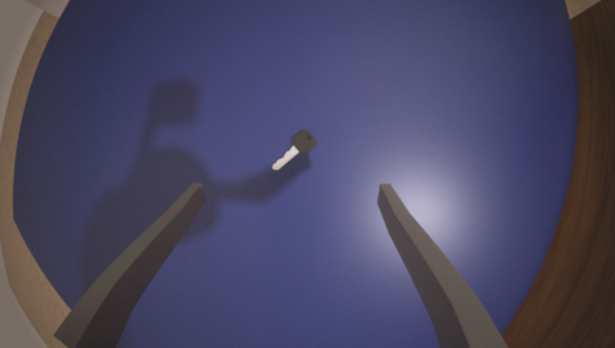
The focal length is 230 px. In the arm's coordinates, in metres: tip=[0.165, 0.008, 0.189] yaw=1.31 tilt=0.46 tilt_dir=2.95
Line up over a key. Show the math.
Key: pixel (297, 147)
Where the gripper would land: (301, 184)
Gap right in the picture ≈ -0.004 m
Gap up in the picture ≈ 0.034 m
Picture right, in the arm's axes = (cos(yaw), sin(yaw)) = (cos(1.31), sin(1.31)) = (0.258, 0.966)
Picture up, in the arm's axes = (-sin(yaw), cos(yaw)) = (-0.966, 0.258)
Move = gap right * picture right + gap up * picture up = -0.004 * (0.258, 0.966) + 0.034 * (-0.966, 0.258) = (-0.034, 0.005) m
Goal = tip + move = (0.165, 0.008) + (-0.034, 0.005) = (0.131, 0.013) m
Length of the move = sqrt((-0.034)^2 + 0.005^2) = 0.034 m
Lined up already (within 0.02 m)? 0.034 >= 0.02, so no
